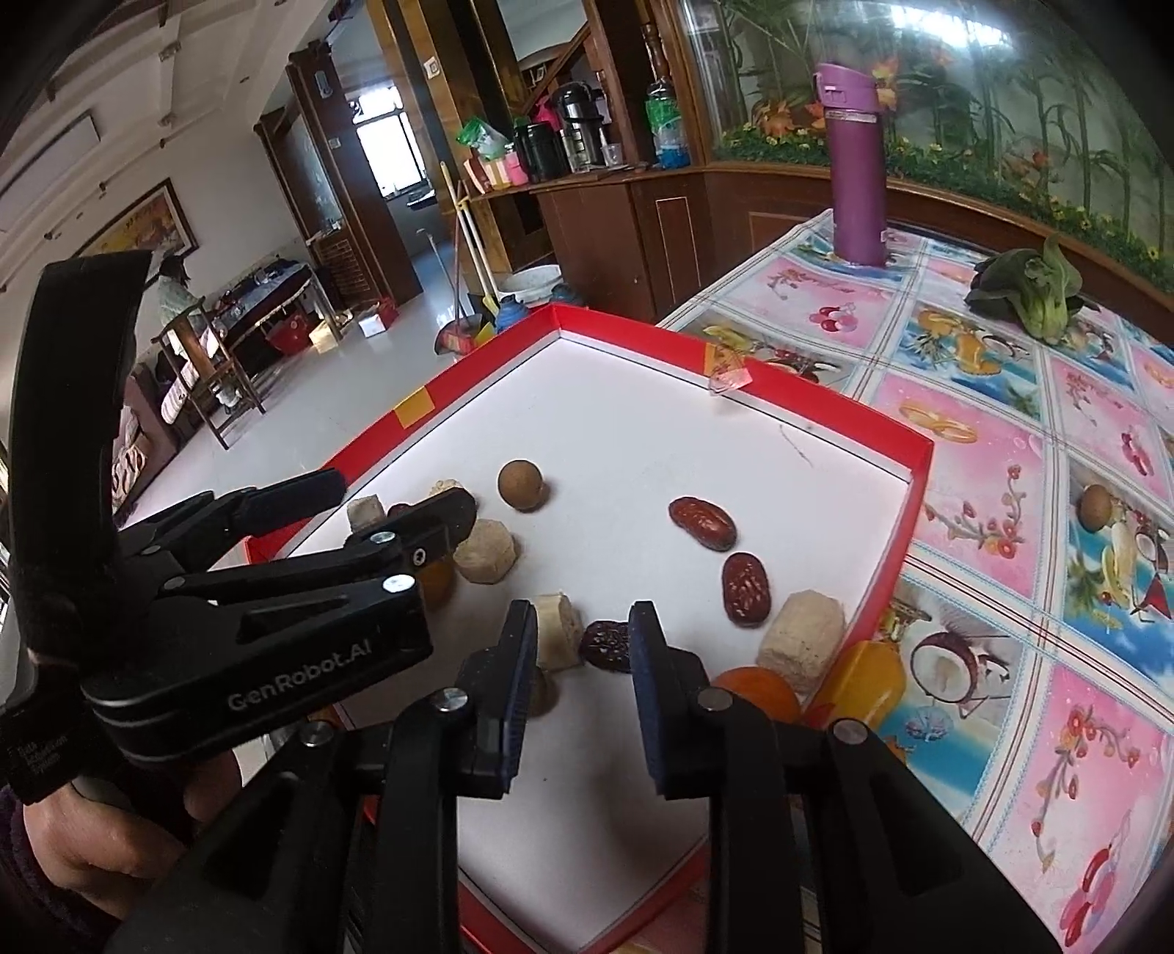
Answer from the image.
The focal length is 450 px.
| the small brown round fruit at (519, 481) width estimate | 21 millimetres |
